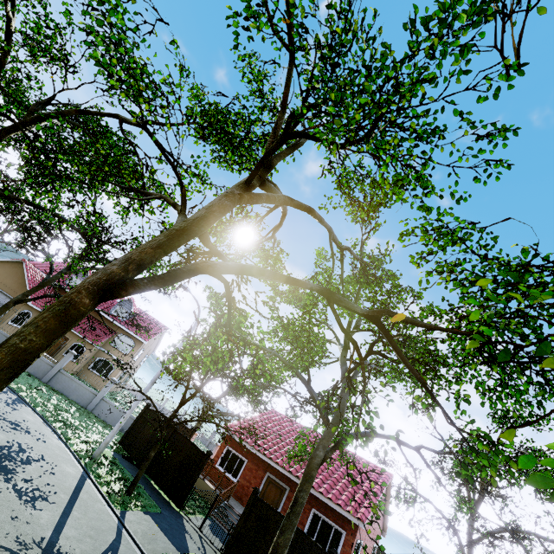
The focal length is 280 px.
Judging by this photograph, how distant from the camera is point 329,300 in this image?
5.44 meters

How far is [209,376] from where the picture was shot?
14469mm

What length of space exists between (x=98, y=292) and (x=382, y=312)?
16.3 ft

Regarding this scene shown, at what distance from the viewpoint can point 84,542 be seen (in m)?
7.57

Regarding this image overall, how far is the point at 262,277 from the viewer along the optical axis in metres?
5.40

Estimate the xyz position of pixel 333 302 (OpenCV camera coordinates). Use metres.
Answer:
(1.11, 0.50, 5.43)

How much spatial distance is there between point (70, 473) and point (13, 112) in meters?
14.7

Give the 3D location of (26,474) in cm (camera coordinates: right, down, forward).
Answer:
(-791, 624, 874)

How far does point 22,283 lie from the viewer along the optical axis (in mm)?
25031

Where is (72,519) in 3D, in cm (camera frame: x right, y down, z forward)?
(-599, 711, 811)

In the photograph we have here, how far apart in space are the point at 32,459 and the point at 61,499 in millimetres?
2268

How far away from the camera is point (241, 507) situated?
53.7ft

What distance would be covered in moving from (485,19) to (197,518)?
18.3m

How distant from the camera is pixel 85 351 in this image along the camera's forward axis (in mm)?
27922

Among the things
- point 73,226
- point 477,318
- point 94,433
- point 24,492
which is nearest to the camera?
point 477,318

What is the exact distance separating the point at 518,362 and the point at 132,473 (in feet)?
54.8

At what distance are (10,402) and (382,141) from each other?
1868cm

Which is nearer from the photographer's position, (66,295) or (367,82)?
(66,295)

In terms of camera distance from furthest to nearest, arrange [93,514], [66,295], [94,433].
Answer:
1. [94,433]
2. [93,514]
3. [66,295]

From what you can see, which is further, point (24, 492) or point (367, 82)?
point (24, 492)

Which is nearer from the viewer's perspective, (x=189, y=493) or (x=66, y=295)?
(x=66, y=295)

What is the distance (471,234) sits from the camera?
5.83 m

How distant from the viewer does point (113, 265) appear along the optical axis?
15.1ft
